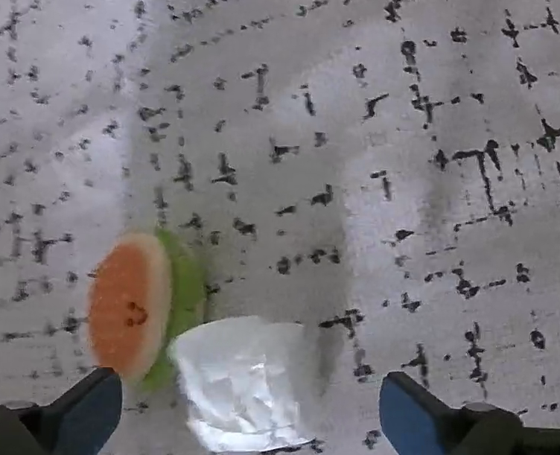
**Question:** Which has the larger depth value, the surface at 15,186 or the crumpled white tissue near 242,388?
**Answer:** The surface at 15,186

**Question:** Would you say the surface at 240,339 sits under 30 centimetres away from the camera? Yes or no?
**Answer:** Yes

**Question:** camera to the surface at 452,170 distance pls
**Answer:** Approx. 17.3 centimetres

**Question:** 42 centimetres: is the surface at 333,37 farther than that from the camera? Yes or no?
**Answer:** No

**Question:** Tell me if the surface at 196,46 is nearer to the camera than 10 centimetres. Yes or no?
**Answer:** No

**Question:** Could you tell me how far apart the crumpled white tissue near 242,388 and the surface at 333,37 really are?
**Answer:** Approx. 12.8 centimetres

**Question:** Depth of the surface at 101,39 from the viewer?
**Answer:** Approx. 25.7 centimetres

